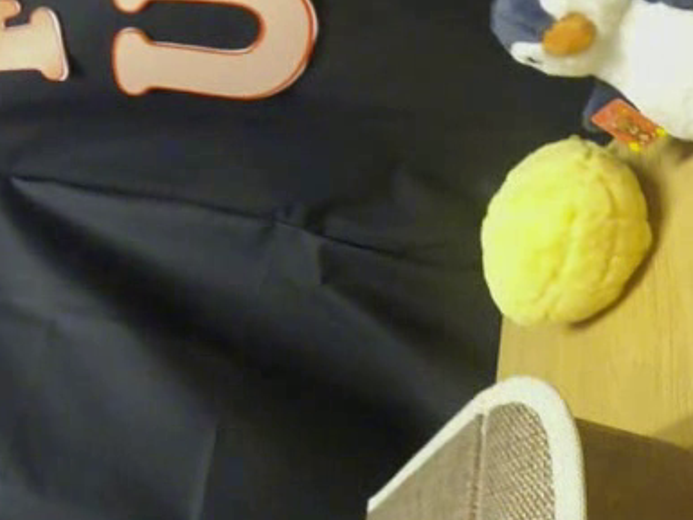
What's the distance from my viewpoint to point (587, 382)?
0.464 m
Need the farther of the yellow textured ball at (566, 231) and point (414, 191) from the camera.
point (414, 191)
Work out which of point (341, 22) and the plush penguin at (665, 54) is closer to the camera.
the plush penguin at (665, 54)
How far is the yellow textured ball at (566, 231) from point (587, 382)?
0.159 m
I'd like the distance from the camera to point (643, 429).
0.357 m
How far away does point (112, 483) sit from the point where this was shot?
0.868 m
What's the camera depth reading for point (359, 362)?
1.038 m
